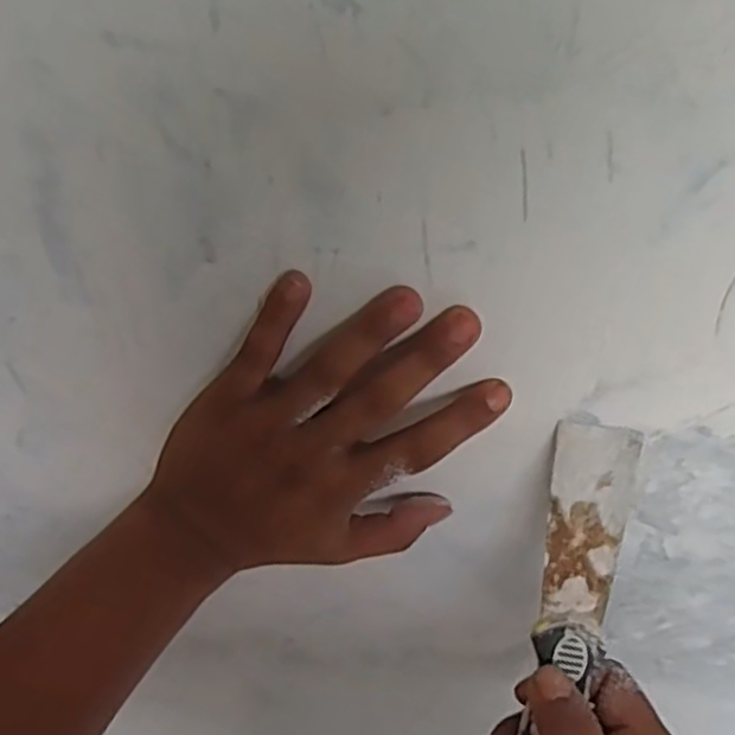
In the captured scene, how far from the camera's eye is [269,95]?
0.286 meters

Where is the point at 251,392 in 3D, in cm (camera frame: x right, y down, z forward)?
(-5.1, 1.2, 34.1)

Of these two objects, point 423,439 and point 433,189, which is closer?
point 433,189

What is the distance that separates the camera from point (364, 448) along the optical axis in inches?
13.58

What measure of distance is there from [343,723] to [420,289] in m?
0.358

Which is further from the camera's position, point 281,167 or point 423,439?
point 423,439

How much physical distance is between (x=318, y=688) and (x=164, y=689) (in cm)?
12.1

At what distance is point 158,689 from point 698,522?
392 millimetres

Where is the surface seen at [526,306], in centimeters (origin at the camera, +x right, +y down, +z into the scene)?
(6.5, -2.4, 32.3)

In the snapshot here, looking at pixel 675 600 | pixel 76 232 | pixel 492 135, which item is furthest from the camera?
pixel 675 600

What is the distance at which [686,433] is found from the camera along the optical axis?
13.76 inches

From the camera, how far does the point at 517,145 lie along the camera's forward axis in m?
0.284

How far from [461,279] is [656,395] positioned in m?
0.100

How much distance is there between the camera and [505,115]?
0.279 m

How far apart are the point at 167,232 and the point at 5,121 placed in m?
0.070

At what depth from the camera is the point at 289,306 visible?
32.5 centimetres

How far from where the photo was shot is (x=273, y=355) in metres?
0.334

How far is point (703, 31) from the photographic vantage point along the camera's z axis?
0.836 feet

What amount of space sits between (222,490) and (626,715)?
20.1 cm

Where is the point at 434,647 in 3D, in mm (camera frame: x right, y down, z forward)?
(40, 169, 460)

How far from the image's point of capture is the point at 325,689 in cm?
51.4

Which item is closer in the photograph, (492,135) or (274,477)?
(492,135)

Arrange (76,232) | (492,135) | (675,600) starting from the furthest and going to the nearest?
(675,600) → (76,232) → (492,135)
